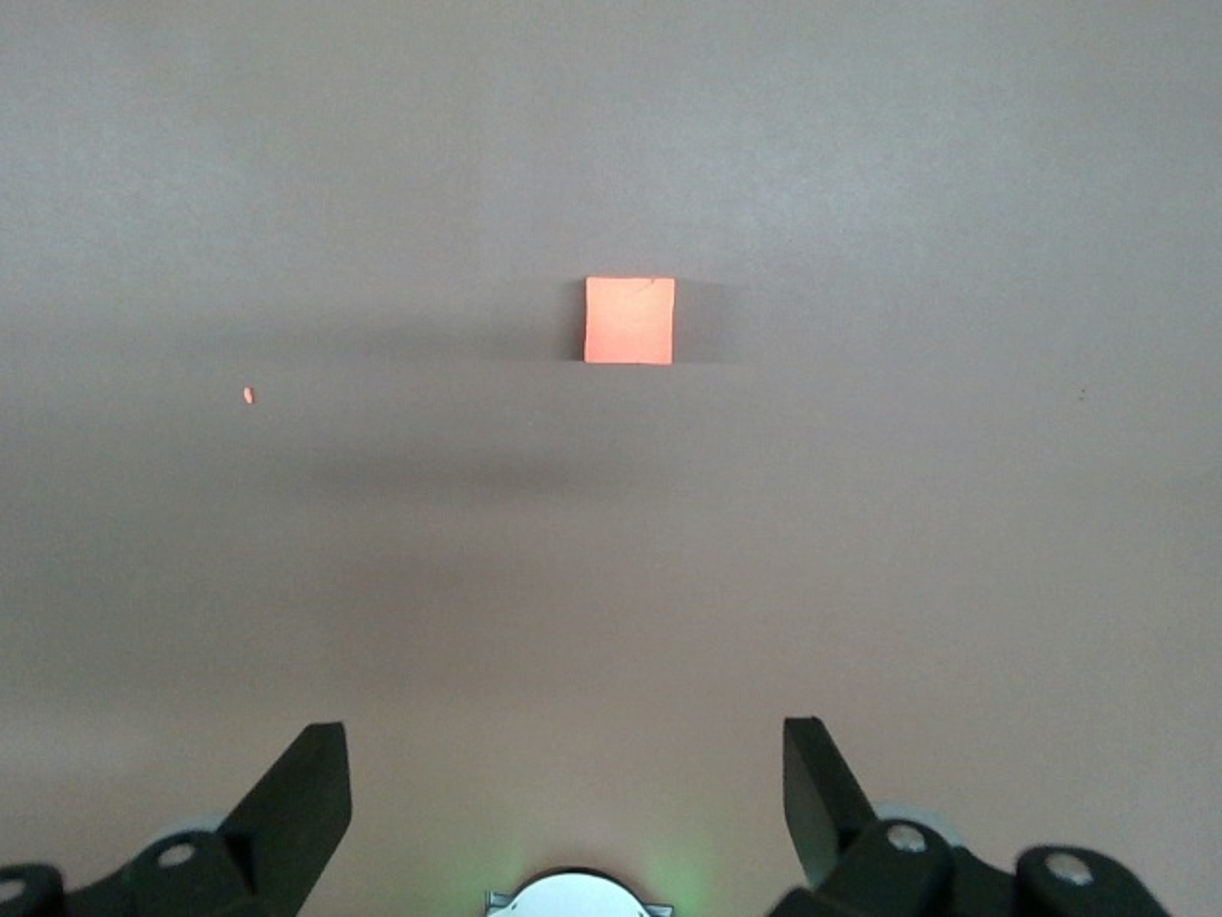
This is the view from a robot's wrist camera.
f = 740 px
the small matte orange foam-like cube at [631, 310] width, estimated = 0.059 metres
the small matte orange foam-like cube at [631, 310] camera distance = 0.521 metres
